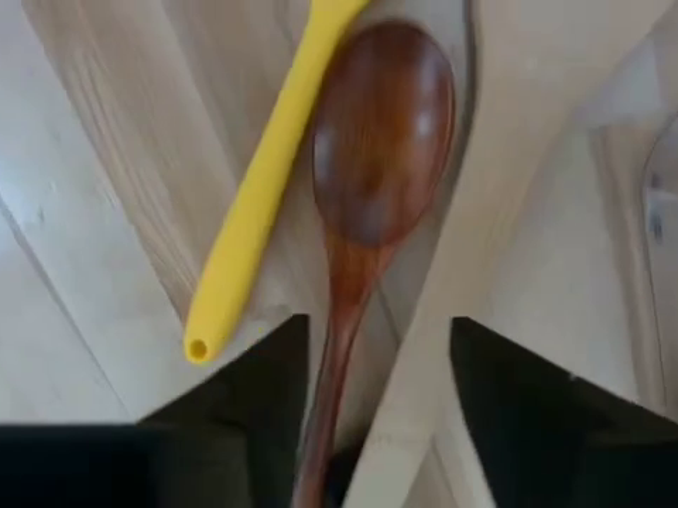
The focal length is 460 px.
**If the photo is rotated 90 degrees clockwise, which ends up farther left: the yellow spoon at (232, 263) or the dark wooden spoon at (383, 120)? Answer in JSON.**
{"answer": "the yellow spoon"}

**If the image were flipped horizontally, which would be further left, the dark wooden spoon at (383, 120) or the yellow spoon at (232, 263)? Answer in JSON.**
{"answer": "the dark wooden spoon"}

**If a strip of tape covers one side edge of the picture far enough to hide the dark wooden spoon at (383, 120) but not the yellow spoon at (232, 263), which edge is it on: right or left? Answer in JSON.**
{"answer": "right"}

